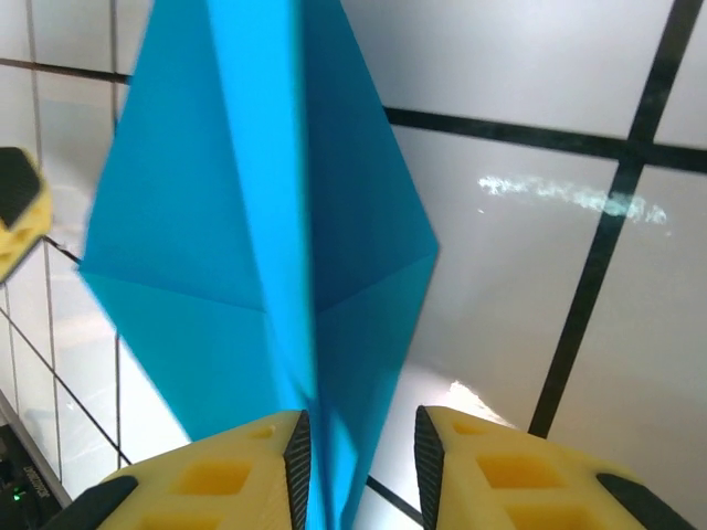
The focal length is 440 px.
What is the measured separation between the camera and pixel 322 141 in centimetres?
10.6

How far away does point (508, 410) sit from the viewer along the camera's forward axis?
0.319ft

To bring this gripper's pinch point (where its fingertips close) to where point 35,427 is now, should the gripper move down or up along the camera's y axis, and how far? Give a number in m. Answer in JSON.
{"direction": "down", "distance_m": 0.099}

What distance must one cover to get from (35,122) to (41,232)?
0.14 meters

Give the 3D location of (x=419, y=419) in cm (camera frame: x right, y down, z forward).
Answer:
(1.3, 2.9, 8.5)

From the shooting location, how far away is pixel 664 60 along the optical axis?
71 millimetres

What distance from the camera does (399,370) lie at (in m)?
0.11

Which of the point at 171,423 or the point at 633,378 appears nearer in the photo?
the point at 633,378

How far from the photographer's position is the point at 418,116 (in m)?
0.10

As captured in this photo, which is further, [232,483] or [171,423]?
[171,423]

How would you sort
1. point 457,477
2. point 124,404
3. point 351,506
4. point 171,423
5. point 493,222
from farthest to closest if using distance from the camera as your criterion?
point 124,404 > point 171,423 > point 351,506 > point 493,222 > point 457,477

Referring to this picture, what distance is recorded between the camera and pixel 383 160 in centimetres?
10.5

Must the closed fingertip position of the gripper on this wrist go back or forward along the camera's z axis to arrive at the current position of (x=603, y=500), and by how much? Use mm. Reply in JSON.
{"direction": "back", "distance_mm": 36}

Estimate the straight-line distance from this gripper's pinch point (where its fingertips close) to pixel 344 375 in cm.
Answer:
1.9

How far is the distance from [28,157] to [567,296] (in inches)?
6.44

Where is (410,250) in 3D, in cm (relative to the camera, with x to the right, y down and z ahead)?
(1.4, -0.5, 10.4)

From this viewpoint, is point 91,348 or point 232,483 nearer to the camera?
point 232,483

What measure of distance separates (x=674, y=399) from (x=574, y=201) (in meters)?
0.04

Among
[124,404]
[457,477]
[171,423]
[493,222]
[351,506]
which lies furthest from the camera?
[124,404]

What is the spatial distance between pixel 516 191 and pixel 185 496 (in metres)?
0.08

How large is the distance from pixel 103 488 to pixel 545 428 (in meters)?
0.08

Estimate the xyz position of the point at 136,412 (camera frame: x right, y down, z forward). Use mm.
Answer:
(-113, 75, 227)

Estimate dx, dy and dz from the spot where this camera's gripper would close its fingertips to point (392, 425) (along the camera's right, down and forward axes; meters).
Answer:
(0.009, 0.008, 0.026)

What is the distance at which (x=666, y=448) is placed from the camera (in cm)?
7.9

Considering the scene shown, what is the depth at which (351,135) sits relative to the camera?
106 mm

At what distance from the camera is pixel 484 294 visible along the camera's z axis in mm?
97

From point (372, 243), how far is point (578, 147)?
4.8 cm
